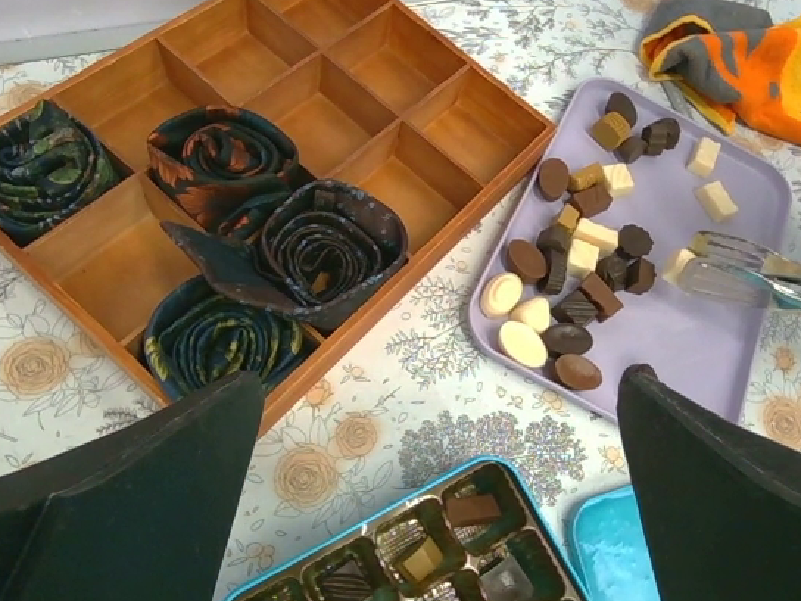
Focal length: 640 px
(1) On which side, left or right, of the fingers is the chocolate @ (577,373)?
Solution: Right.
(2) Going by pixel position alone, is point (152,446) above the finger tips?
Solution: No.
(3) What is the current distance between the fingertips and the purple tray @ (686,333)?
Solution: 40.0 cm.
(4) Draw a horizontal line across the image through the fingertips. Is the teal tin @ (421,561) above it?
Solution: No.
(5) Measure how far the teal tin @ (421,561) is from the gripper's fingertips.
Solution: 25.3 cm.
